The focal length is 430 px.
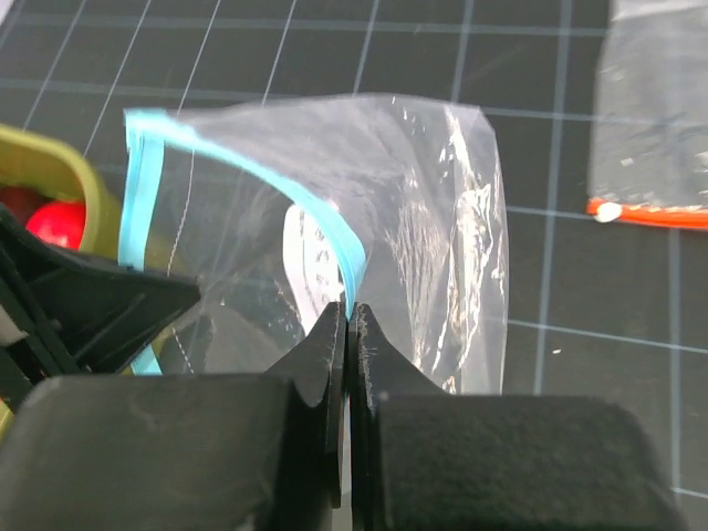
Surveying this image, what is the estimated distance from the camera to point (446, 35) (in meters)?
0.48

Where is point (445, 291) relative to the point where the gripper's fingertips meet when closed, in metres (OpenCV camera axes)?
(0.085, 0.007, 0.250)

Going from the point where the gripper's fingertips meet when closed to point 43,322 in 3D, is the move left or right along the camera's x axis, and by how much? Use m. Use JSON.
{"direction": "left", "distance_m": 0.123}

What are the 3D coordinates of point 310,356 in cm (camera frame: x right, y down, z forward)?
(-1.0, 2.0, 9.5)

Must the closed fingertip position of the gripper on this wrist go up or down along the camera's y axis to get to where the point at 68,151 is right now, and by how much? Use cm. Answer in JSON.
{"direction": "up", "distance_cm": 9.7}

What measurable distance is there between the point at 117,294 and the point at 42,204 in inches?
10.70

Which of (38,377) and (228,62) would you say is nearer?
(38,377)

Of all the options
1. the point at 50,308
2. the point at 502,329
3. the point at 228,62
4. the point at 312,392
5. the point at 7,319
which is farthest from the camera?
the point at 228,62

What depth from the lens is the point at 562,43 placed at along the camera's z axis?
457 mm

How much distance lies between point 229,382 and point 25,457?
1.5 centimetres

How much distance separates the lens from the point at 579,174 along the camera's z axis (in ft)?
1.34

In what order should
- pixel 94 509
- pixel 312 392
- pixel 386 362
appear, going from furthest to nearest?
pixel 386 362 → pixel 312 392 → pixel 94 509

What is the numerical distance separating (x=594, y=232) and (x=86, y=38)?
26.14 inches

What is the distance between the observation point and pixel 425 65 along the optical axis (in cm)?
47.5

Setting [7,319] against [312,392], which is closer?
[312,392]

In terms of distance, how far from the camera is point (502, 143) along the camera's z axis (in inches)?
17.01

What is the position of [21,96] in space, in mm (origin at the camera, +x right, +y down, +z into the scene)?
(-435, -219, 559)

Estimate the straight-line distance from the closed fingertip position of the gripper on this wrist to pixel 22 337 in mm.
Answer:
129

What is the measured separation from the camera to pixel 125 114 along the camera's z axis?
52.1cm

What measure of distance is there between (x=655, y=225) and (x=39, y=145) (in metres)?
0.50

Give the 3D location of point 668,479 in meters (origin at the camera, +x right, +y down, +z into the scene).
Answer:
(0.237, 0.163, 0.325)

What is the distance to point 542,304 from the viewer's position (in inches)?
14.90

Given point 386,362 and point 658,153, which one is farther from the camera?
point 658,153

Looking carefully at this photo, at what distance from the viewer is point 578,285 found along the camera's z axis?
379mm

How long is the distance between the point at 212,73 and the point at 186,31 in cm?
8.5

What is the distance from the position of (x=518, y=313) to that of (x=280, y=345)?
0.21 metres

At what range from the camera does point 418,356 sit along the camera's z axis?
1.260ft
